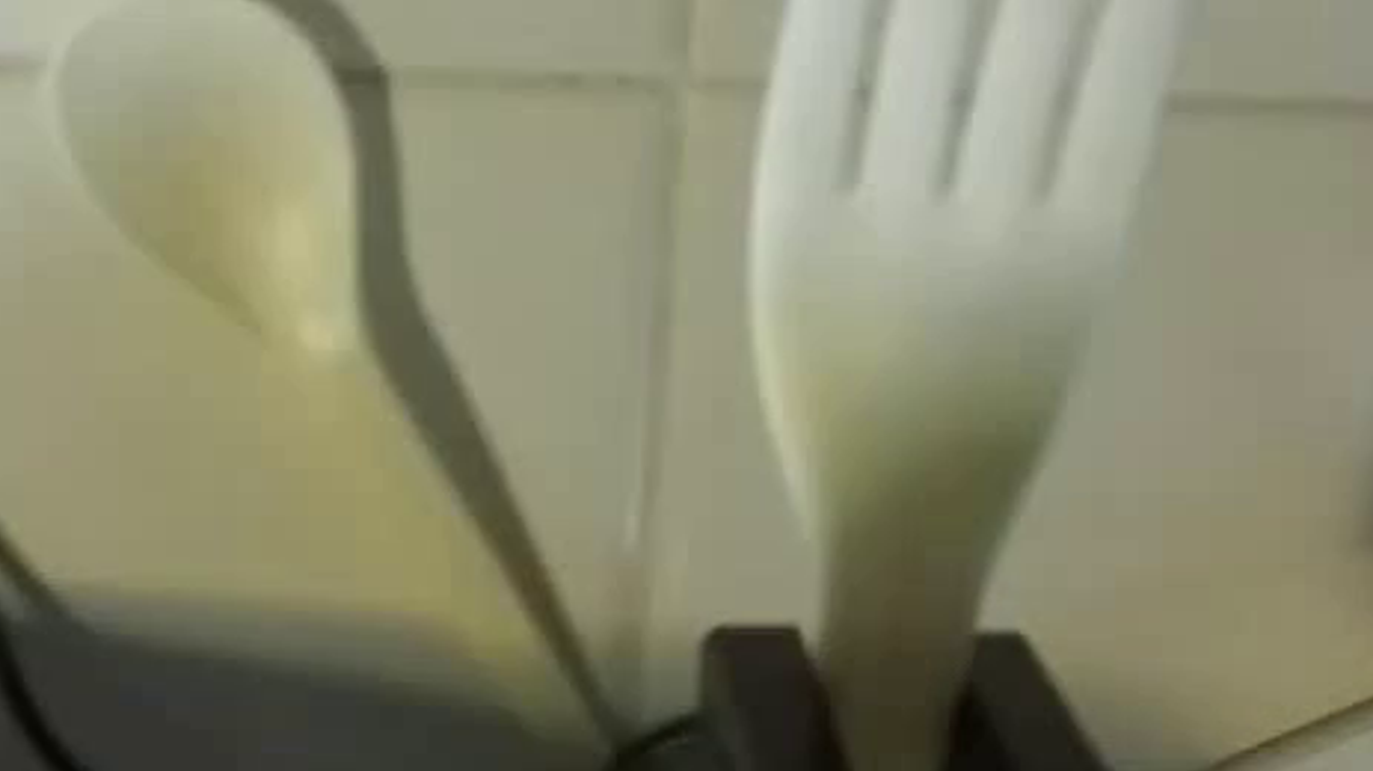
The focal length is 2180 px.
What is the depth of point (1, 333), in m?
0.304
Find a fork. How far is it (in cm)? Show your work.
Pixel: (932, 223)
Endpoints: (751, 290), (1077, 367)
Size in pixels = √((1077 − 751)² + (367 − 290)²) = 335 px
Physical size ≈ 2.5 cm
Distance = focal length × physical size / size in pixels = 2180 × 2.5 / 335 = 16.3 cm
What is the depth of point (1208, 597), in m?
0.322
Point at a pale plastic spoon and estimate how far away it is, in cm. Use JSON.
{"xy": [194, 99], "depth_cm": 27.3}
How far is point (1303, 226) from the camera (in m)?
0.285
